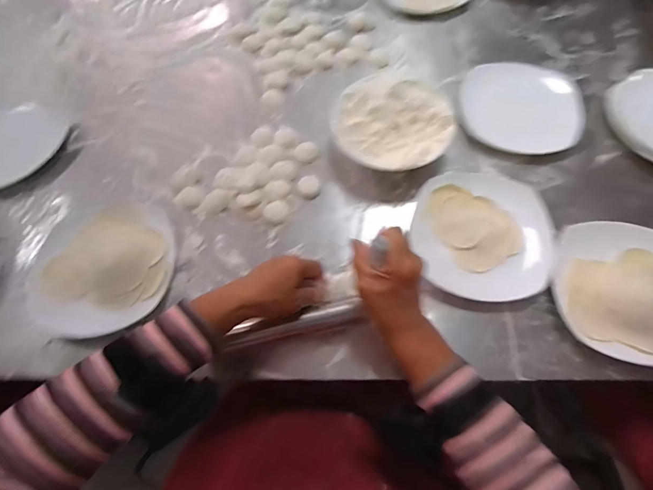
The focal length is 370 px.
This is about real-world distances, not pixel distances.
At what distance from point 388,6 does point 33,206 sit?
2.285 ft

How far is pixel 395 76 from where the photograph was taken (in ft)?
1.83

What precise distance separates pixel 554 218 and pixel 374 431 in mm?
376

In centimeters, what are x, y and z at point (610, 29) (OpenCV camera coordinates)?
(52.6, -39.9, 65.0)

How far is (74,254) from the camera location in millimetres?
516

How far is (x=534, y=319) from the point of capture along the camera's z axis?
17.93 inches

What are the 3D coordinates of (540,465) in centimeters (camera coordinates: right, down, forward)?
(18.5, 19.0, 30.7)

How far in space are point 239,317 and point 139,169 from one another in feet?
1.17

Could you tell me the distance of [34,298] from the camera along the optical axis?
19.59 inches

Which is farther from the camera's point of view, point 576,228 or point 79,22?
point 79,22

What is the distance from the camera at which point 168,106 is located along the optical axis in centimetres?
66.1

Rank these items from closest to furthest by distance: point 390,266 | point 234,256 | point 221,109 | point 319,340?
point 390,266 < point 319,340 < point 234,256 < point 221,109

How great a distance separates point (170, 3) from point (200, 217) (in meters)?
0.53

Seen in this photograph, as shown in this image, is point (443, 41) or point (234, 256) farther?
point (443, 41)

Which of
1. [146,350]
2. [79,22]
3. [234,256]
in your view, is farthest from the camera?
[79,22]

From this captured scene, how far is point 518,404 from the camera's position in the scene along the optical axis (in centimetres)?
94.3

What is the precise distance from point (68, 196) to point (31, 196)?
52mm

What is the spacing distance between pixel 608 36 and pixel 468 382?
70.0 cm

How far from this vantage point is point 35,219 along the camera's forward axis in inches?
22.76

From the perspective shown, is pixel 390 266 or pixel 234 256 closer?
pixel 390 266

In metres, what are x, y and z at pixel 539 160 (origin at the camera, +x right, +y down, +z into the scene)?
(0.329, -0.130, 0.546)

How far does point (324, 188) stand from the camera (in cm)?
54.7

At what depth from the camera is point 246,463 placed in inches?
17.27
